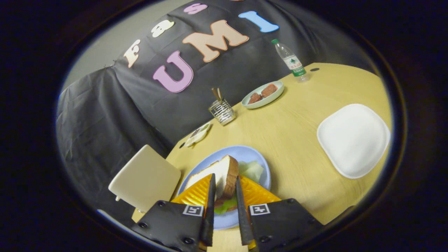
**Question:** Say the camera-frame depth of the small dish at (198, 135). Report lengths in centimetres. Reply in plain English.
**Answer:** The camera sees the small dish at (198, 135) at a depth of 60.5 centimetres.

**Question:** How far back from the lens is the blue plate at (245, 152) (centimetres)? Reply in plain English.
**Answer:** The blue plate at (245, 152) appears at a camera distance of 23.6 centimetres.

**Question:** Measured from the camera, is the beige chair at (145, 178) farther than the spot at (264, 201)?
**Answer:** Yes.

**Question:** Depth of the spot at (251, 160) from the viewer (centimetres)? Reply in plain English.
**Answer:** In this image, the depth of the spot at (251, 160) is roughly 21.5 centimetres.

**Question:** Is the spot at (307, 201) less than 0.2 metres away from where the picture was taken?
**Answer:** Yes.

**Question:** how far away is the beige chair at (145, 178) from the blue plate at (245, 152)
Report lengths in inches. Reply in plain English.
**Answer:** The beige chair at (145, 178) lies at a distance from the blue plate at (245, 152) of about 10.9 inches.

